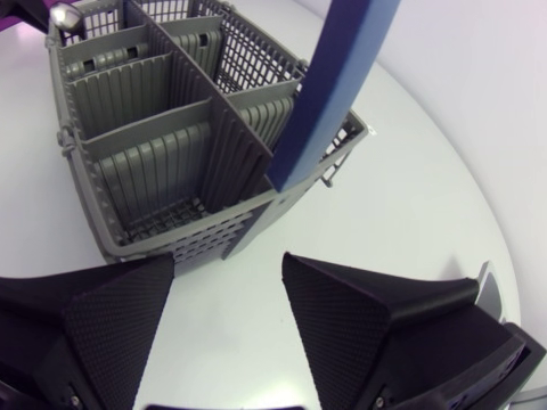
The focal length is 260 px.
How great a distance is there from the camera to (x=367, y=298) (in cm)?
5.5

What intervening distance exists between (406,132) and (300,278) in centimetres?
41.1

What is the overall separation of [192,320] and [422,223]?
303 mm

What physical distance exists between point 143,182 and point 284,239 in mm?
130

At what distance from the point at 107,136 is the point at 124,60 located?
0.100 m

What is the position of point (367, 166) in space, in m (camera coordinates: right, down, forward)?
(0.122, -0.047, 0.317)

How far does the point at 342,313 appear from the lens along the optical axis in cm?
6.6

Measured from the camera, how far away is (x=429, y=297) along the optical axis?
4.7 cm

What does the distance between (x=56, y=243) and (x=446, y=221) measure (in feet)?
1.576

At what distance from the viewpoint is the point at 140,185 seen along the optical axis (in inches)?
5.96

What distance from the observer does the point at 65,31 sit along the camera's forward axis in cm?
12.3

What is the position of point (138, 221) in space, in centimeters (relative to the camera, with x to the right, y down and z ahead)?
(-10.2, 1.4, 17.9)

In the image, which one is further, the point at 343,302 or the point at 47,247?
the point at 47,247

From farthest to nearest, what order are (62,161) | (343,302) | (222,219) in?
(62,161), (222,219), (343,302)

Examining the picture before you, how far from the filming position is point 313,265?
0.282ft

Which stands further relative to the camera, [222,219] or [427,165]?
[427,165]

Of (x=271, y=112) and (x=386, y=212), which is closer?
(x=271, y=112)

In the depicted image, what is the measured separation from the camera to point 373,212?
0.285 metres

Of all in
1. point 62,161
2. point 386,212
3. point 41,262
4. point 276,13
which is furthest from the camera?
point 276,13

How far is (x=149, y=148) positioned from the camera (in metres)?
0.138

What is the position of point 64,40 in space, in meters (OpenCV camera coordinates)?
(-0.178, -0.147, 0.137)

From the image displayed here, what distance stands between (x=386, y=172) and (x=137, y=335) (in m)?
0.337

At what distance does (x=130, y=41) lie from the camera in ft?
0.508
